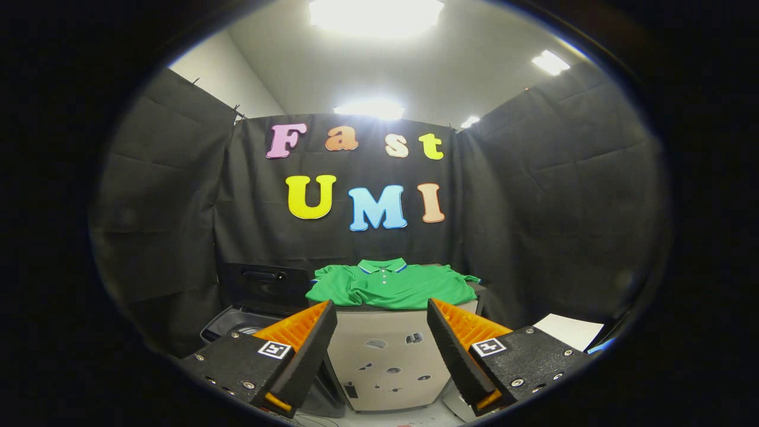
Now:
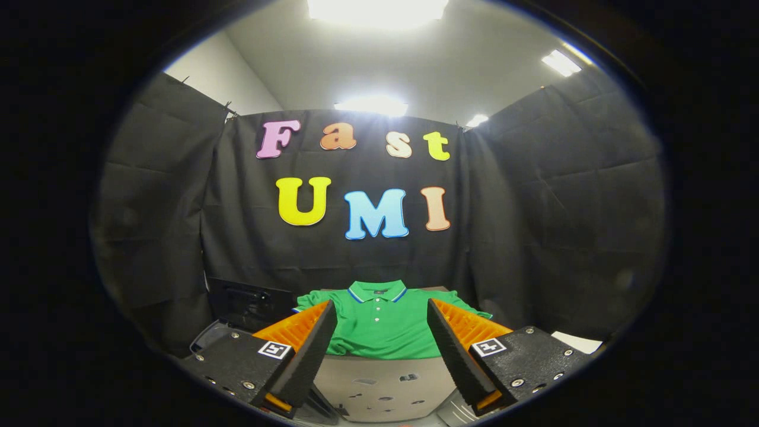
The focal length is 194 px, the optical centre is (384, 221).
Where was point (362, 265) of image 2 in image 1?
[365, 255]
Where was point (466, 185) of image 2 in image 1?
[459, 181]
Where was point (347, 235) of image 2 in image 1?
[351, 227]
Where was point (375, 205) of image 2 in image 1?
[376, 200]
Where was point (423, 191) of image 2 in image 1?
[419, 187]
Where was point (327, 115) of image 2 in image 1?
[331, 119]
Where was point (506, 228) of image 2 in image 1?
[495, 218]
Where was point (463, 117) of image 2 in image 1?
[456, 120]
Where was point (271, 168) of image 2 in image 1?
[281, 167]
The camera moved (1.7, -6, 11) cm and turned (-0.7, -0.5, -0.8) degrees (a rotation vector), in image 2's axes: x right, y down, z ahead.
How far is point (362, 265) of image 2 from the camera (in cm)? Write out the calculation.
In image 1: (365, 255)
Lens distortion: too large to triangulate
Depth ≈ 103.9 cm
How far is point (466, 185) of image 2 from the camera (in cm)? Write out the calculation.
In image 1: (459, 181)
Lens distortion: too large to triangulate
Depth ≈ 113.4 cm
